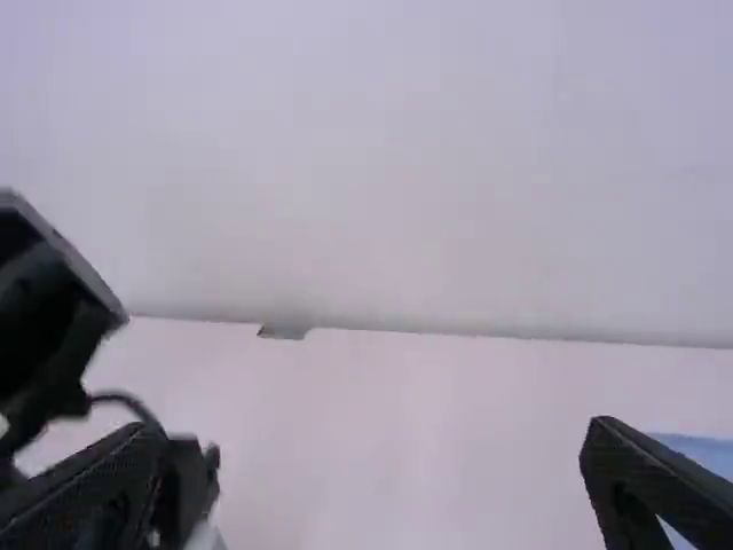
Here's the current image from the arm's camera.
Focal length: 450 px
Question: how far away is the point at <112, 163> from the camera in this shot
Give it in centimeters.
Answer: 58.1

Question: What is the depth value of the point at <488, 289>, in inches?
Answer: 22.2

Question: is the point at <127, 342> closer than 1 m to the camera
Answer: yes

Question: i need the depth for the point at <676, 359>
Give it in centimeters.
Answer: 50.4

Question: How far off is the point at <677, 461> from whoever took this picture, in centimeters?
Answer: 7.1

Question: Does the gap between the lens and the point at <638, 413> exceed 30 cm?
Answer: yes

